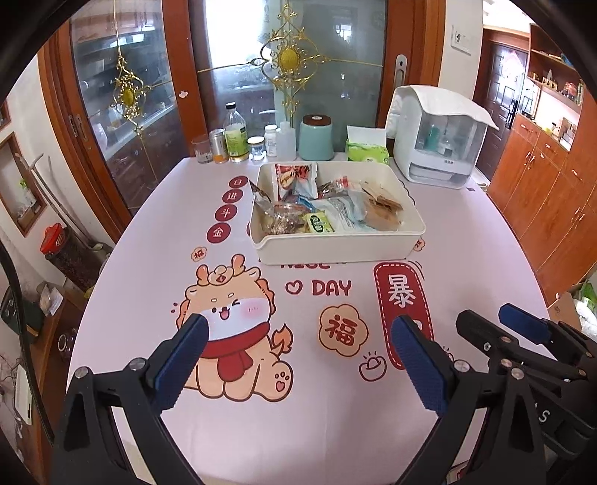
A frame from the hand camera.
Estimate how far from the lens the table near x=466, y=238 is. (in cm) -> Estimated at 46.1 centimeters.
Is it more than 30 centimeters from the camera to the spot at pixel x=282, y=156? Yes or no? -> Yes
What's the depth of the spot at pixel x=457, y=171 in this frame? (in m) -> Approximately 0.524 meters.
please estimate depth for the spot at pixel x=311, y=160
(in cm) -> Approximately 66.5 centimeters.
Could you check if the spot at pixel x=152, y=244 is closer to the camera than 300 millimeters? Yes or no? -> No
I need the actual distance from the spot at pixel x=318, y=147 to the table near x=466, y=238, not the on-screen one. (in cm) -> approx 48.7 centimeters
